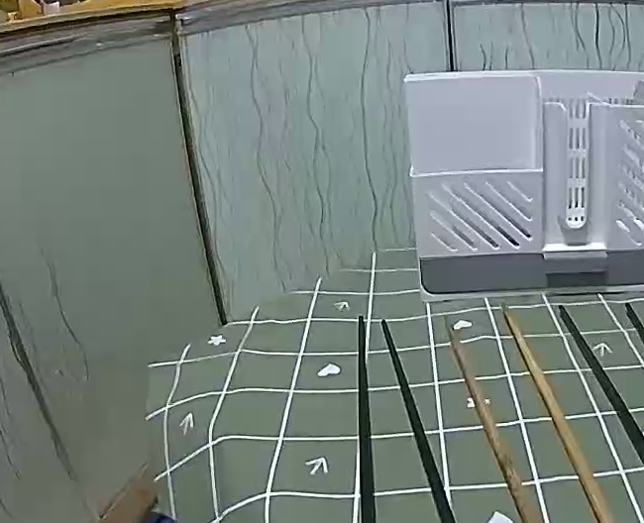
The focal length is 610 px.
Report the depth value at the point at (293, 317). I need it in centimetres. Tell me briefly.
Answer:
It's roughly 50.2 centimeters from the lens.
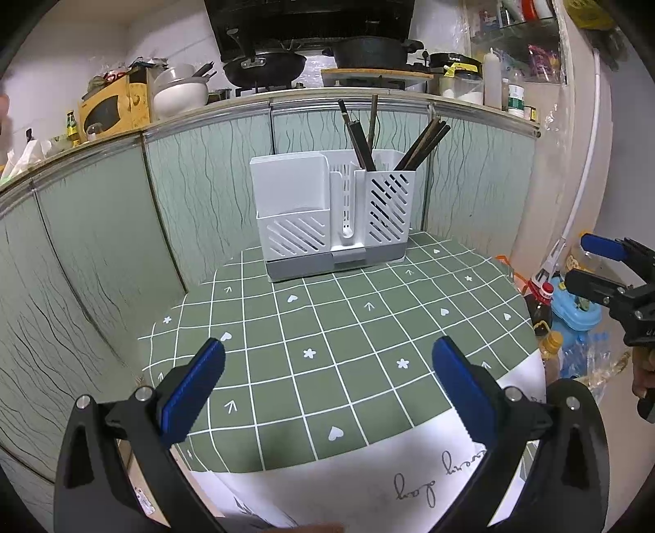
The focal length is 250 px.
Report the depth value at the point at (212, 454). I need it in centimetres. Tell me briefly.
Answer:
It's roughly 17.8 centimeters from the lens.
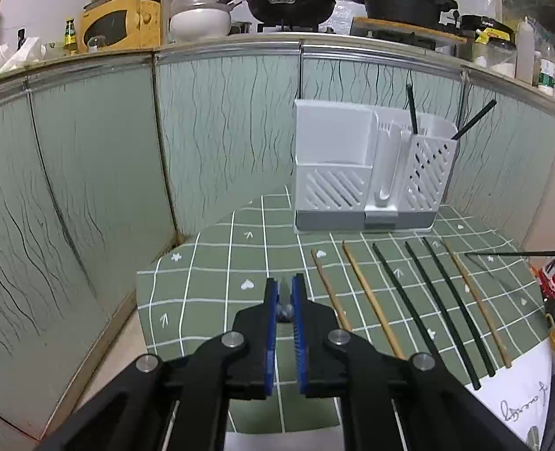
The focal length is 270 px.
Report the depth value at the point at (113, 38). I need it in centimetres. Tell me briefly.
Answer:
It's roughly 74.6 centimeters from the lens.
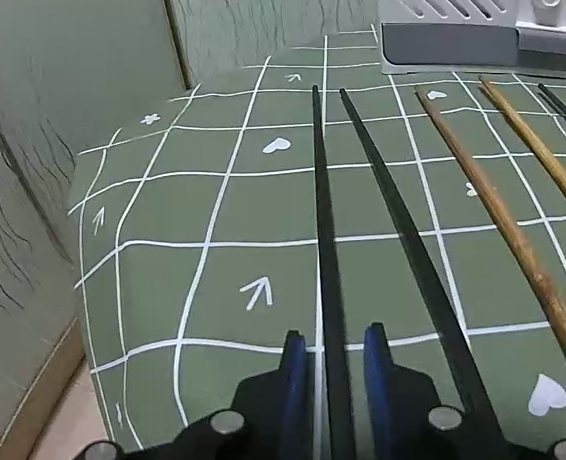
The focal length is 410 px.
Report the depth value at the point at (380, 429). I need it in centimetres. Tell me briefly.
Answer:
It's roughly 8.4 centimeters from the lens.
